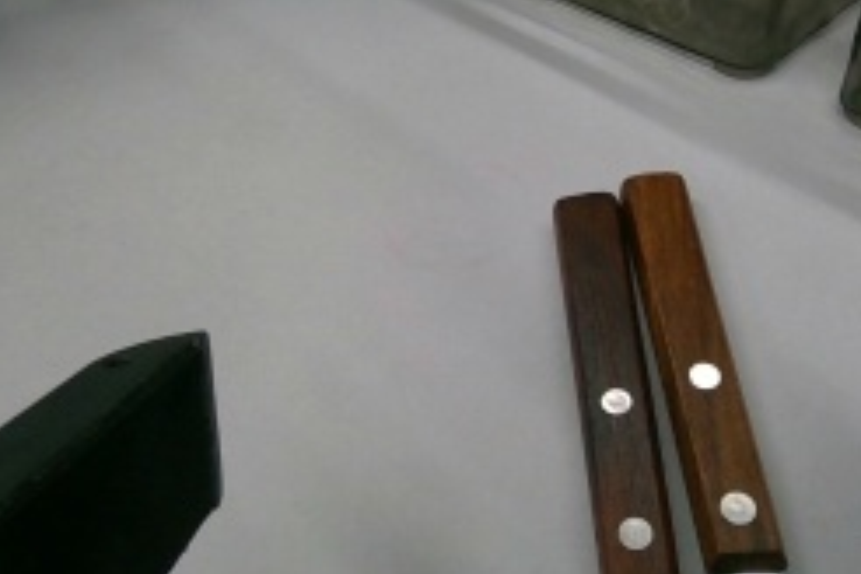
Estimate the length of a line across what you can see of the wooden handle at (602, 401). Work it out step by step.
Real size: about 1.3 cm
Edge pixels: (578, 405), (647, 396)
Size in pixels = sqrt((647 - 578)^2 + (405 - 396)^2) = 70 px
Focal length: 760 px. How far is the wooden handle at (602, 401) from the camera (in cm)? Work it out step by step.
Depth = focal length * real size / size in pixels = 760 * 1.3 / 70 = 14.1 cm
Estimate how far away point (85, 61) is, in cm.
27.1
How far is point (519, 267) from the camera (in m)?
0.183
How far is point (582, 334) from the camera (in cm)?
15.6
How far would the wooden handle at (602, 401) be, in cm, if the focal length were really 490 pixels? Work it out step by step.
Depth = focal length * real size / size in pixels = 490 * 1.3 / 70 = 9.1 cm
